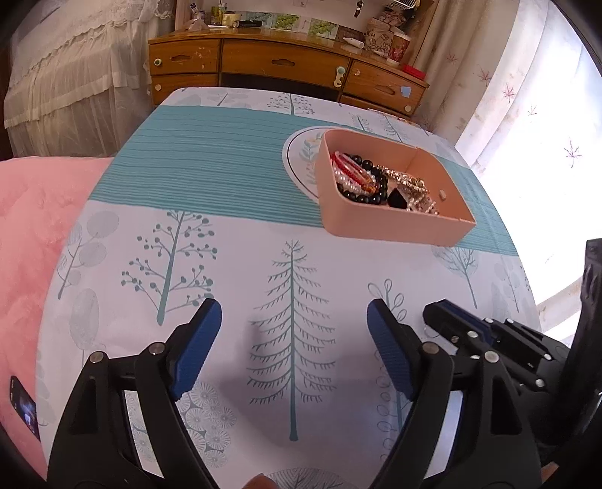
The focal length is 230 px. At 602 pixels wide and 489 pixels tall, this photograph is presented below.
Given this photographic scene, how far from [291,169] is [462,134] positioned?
748 millimetres

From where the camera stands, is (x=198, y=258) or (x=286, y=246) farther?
(x=286, y=246)

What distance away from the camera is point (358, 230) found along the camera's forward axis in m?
0.209

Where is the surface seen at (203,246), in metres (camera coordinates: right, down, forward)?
(-0.077, 0.008, 0.185)

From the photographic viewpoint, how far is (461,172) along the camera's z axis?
1.266ft

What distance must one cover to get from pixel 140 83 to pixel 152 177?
0.961 m

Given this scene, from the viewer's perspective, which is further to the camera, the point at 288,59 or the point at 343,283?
the point at 288,59

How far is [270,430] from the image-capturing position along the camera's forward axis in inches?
4.51

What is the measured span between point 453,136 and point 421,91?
0.254 m

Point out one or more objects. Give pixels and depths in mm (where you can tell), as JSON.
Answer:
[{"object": "pink box", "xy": [391, 222], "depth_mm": 200}, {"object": "phone", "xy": [25, 408]}, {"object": "pink blanket", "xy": [34, 233]}, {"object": "white plate", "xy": [301, 158], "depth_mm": 278}]

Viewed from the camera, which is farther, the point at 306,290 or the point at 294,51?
the point at 294,51

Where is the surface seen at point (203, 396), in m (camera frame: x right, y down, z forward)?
(-0.062, 0.107, 0.120)

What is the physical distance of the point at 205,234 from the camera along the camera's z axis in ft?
0.629

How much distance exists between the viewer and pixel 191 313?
0.152m

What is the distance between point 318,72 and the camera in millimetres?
728

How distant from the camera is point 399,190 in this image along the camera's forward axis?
242 mm

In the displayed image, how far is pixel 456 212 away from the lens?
0.783ft

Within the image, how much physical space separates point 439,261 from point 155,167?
345 millimetres
